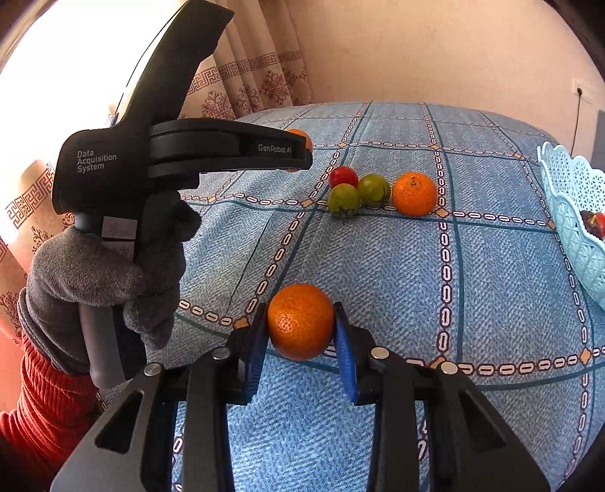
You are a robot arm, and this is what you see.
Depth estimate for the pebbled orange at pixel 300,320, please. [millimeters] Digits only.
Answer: 100
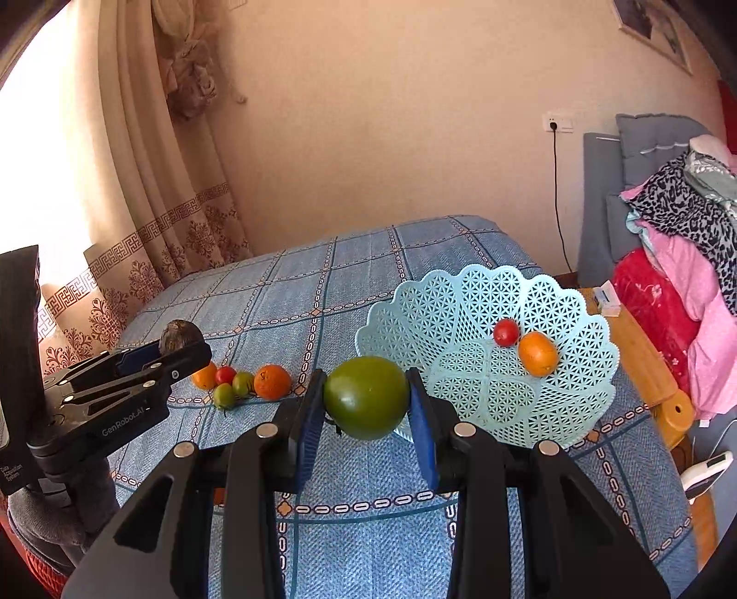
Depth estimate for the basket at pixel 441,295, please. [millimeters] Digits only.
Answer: 293
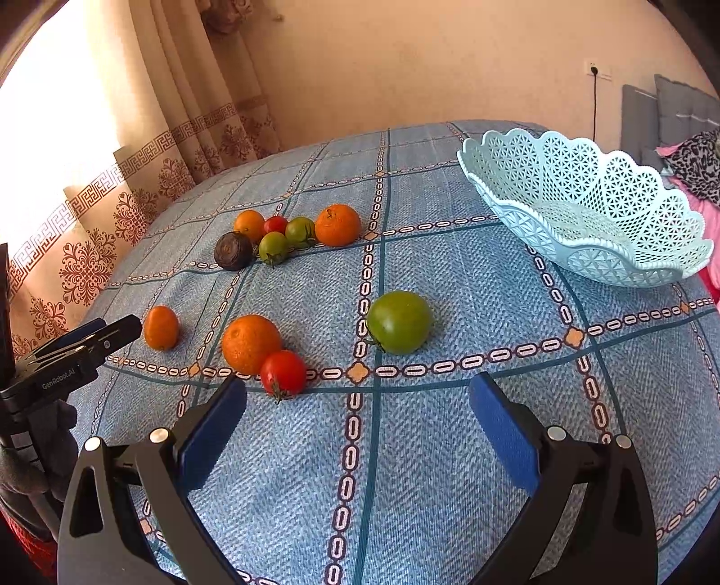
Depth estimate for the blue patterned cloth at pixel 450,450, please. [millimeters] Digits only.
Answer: 111
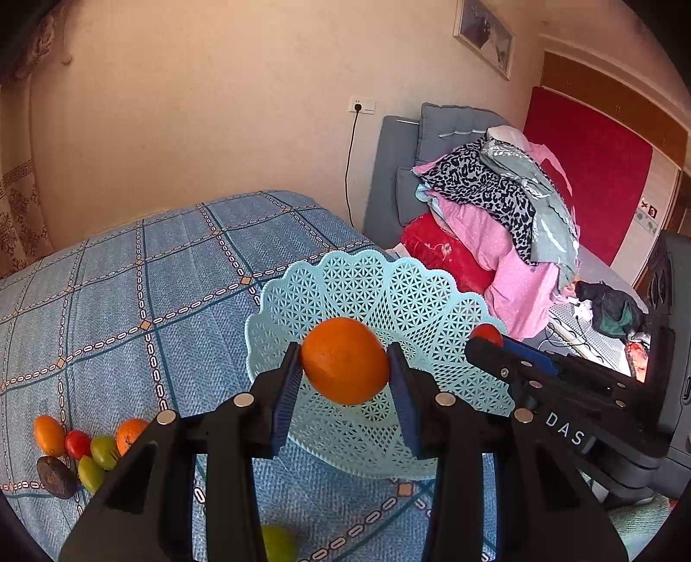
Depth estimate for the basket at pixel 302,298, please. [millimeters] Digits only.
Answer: 242
